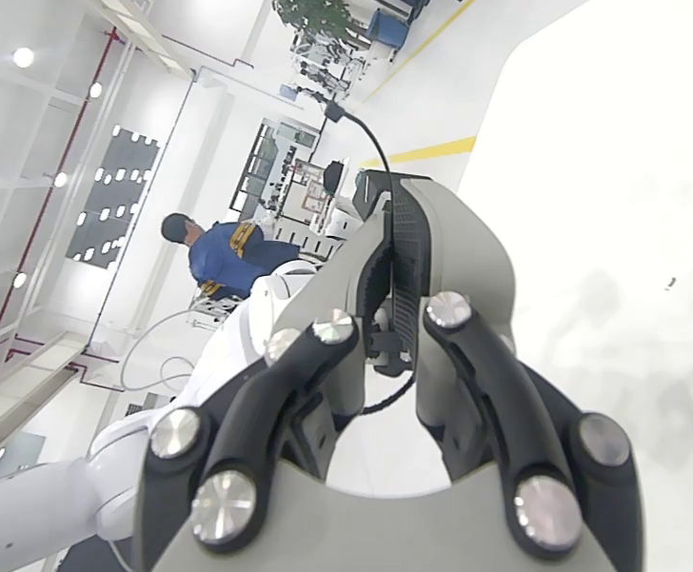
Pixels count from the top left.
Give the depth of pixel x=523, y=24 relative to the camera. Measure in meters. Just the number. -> 2.12
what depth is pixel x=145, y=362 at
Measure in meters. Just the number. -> 6.57
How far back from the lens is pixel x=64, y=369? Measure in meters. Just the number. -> 6.58
